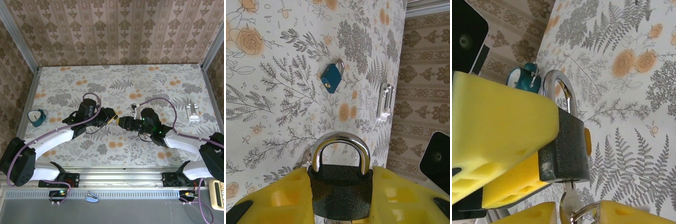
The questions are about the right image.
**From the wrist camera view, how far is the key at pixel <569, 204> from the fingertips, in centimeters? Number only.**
0.5

